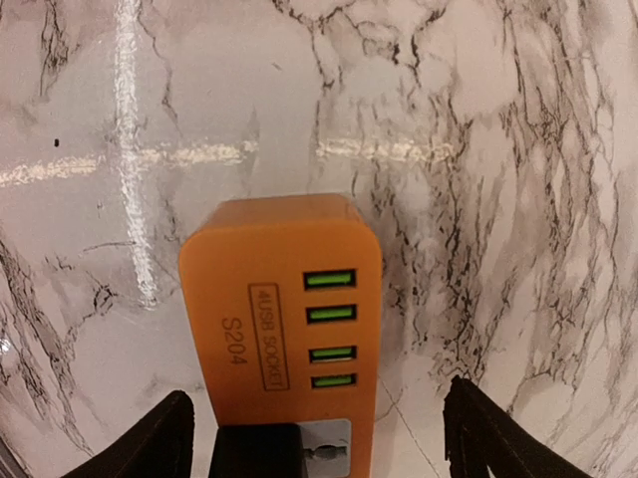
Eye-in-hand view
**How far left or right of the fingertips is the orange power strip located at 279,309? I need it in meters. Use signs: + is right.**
-0.009

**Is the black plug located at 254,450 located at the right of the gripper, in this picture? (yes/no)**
No.

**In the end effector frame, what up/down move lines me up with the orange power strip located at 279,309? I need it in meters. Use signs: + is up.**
0.036

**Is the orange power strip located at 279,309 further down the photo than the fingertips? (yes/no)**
No.

